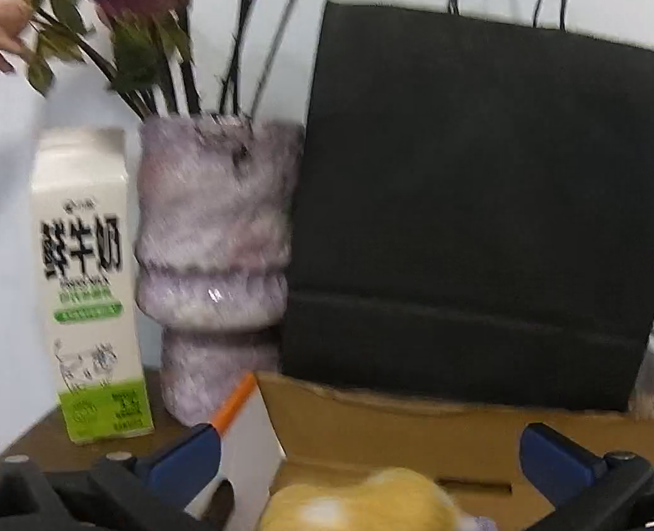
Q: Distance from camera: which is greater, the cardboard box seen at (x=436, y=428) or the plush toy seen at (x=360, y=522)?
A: the cardboard box
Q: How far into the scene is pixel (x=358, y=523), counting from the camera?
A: 19.2 centimeters
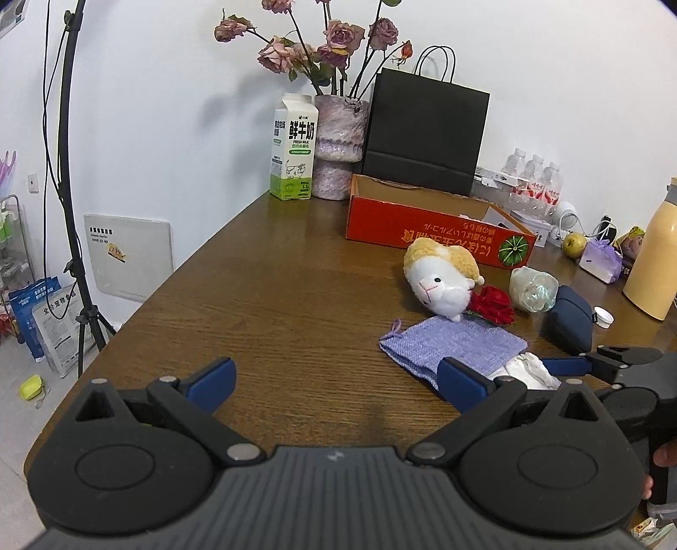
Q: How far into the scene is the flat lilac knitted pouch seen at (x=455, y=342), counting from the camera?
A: 28.4 centimeters
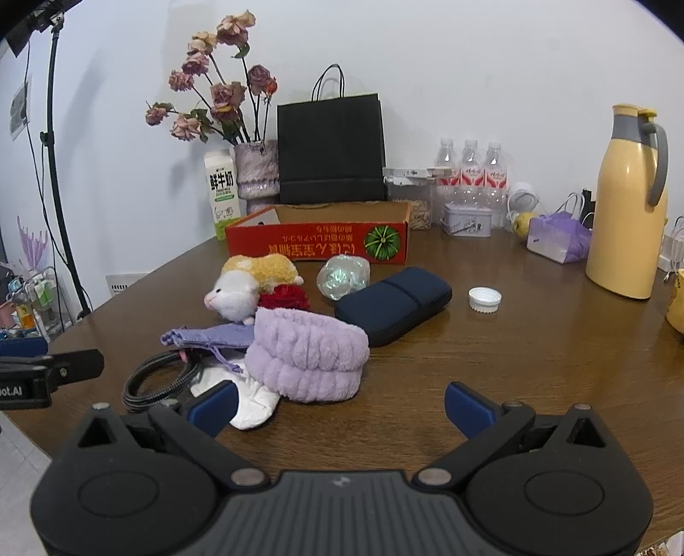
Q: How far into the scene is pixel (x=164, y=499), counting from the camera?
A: 4.3 centimeters
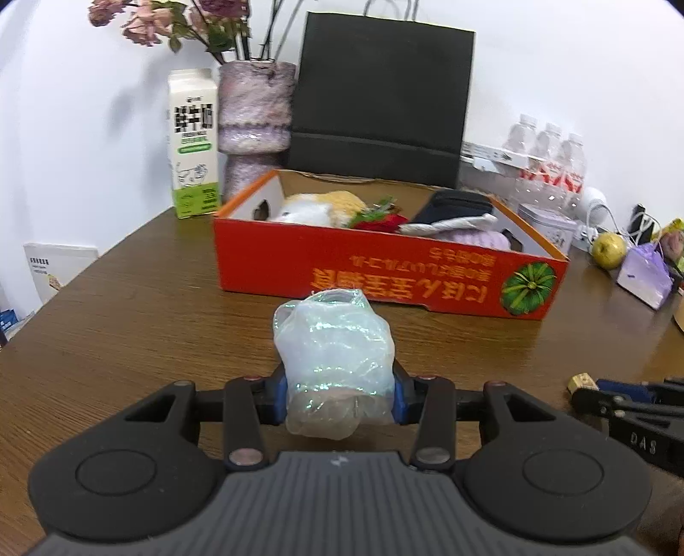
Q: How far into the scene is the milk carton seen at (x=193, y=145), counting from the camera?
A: 39.9 centimeters
